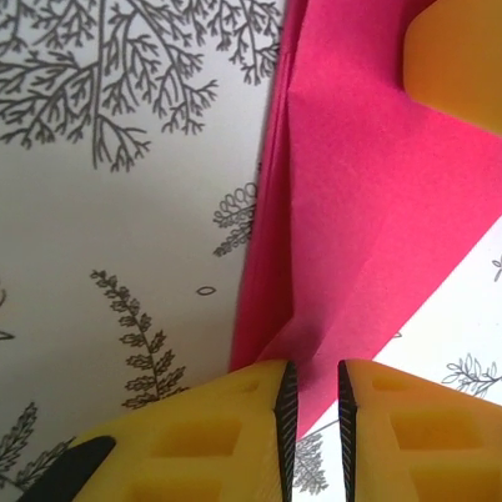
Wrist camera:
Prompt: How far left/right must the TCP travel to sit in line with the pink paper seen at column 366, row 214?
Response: 1 cm to the right

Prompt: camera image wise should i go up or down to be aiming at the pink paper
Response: up

